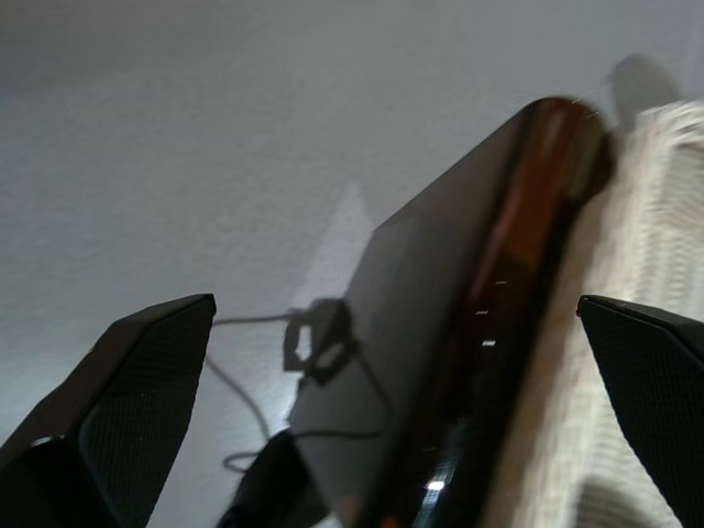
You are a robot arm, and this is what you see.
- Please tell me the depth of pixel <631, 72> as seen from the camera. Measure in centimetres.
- 65.6cm
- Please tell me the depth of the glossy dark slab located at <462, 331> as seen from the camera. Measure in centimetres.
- 22.7cm
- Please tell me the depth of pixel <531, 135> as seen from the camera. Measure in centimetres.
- 26.1cm
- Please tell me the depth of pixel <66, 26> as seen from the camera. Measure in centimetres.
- 61.7cm
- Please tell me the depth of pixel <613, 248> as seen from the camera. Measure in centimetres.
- 17.4cm
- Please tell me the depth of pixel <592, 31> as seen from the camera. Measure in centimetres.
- 66.9cm
